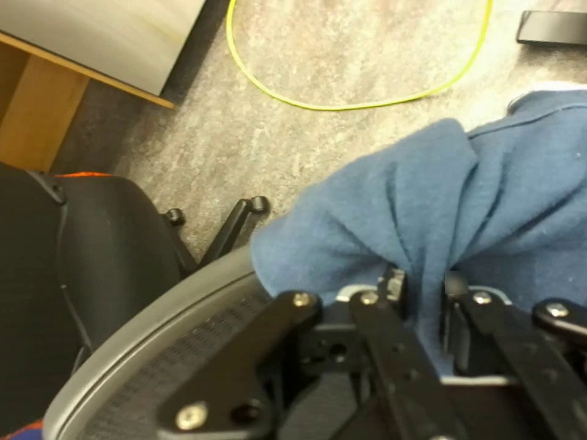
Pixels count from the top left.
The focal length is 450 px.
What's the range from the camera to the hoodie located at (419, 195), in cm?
14.7 centimetres

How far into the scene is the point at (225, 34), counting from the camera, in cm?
148.7 centimetres

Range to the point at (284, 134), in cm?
136.2 centimetres

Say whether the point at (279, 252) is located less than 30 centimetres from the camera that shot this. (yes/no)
yes

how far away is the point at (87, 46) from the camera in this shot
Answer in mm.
1227 millimetres

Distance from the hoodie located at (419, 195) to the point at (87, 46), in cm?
130.4 centimetres

